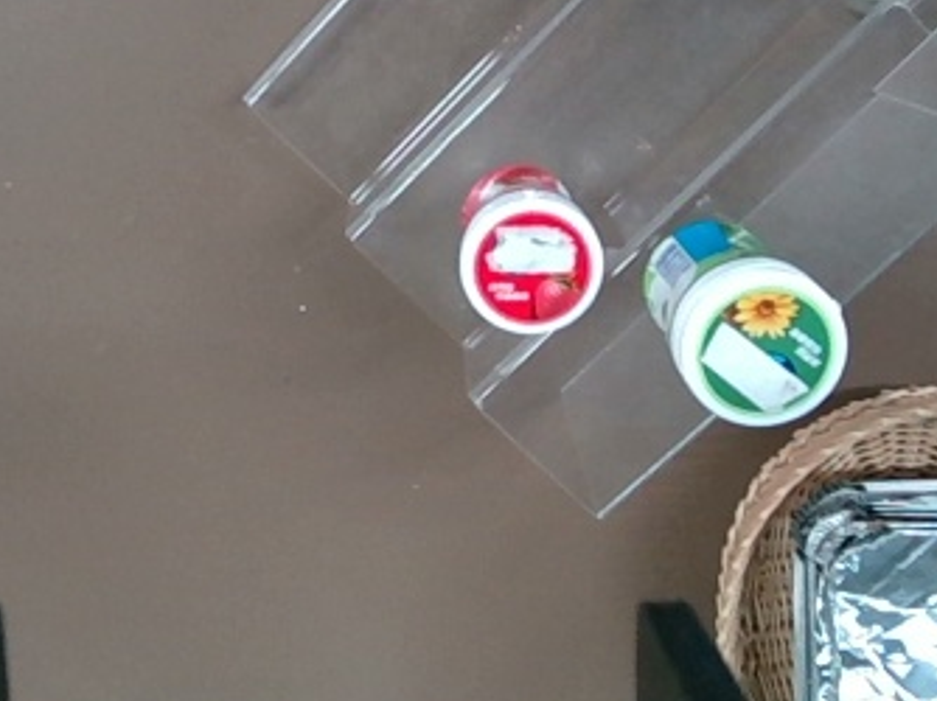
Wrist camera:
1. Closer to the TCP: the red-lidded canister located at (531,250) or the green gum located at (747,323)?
green gum
